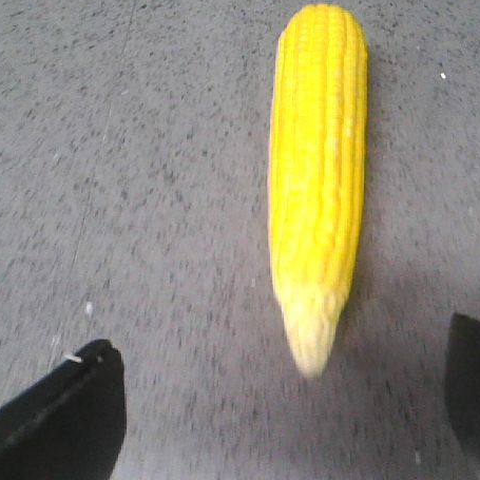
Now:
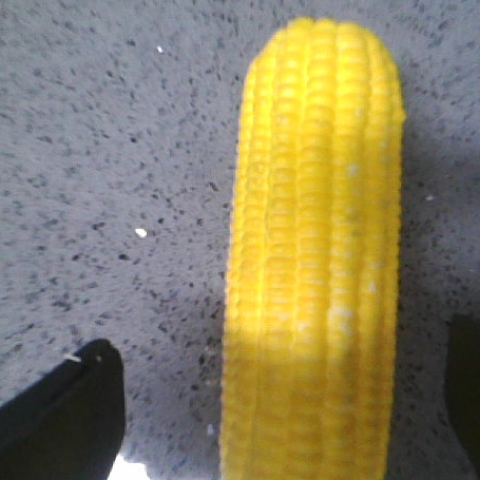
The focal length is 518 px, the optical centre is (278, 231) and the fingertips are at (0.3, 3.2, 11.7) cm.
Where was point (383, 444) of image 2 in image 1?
[356, 214]
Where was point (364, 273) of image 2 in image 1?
[344, 124]
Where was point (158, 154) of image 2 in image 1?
[224, 97]
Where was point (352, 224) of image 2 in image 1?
[337, 99]
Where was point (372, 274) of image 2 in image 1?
[349, 127]
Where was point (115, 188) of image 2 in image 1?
[199, 116]
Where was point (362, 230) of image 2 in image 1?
[342, 103]
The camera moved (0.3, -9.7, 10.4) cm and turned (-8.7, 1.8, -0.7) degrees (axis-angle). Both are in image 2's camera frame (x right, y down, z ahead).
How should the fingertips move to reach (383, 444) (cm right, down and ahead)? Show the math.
In image 1: (356, 214)
Lens distortion: small
Without the rotation = (356, 214) rotated by (8.7, -1.8, 0.7) degrees = (341, 135)
Disparity in y = 135 - 444 = -309 px
Pixels from centre = 135 - 231 = -96 px
Depth = (focal length · move down - pixels from centre · move ahead) / disparity = (518 · (-9.7) - (-96) · 10.4) / (-309) = (-5024.6 - (-998.4)) / (-309) = -4026.2 / (-309) = 13.0 cm
Right of the camera = (x - centre x) · depth / focal length = (383 - 278) · 13.0 / 518 = 2.6 cm
Down from the camera = (y - centre y) · depth / focal length = (444 - 231) · 13.0 / 518 = 5.3 cm
From the fingertips = (right, down, depth) - fingertips = (2.6, 5.3, 13.0) - (0.3, 3.2, 11.7) = (2.3, 2.1, 1.3) cm
Between the fingers? no
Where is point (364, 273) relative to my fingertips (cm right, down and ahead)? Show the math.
In image 1: (344, 124)
Lens distortion: small
Without the rotation = (344, 124) rotated by (8.7, -1.8, 0.7) degrees = (332, 40)
Disparity in y = 40 - 273 = -233 px
Pixels from centre = 40 - 231 = -191 px
Depth = (focal length · move down - pixels from centre · move ahead) / disparity = (518 · (-9.7) - (-191) · 10.4) / (-233) = (-5024.6 - (-1986.4)) / (-233) = -3038.2 / (-233) = 13.0 cm
Right of the camera = (x - centre x) · depth / focal length = (364 - 278) · 13.0 / 518 = 2.2 cm
Down from the camera = (y - centre y) · depth / focal length = (273 - 231) · 13.0 / 518 = 1.1 cm
From the fingertips = (right, down, depth) - fingertips = (2.2, 1.1, 13.0) - (0.3, 3.2, 11.7) = (1.9, -2.1, 1.3) cm
Between the fingers? no
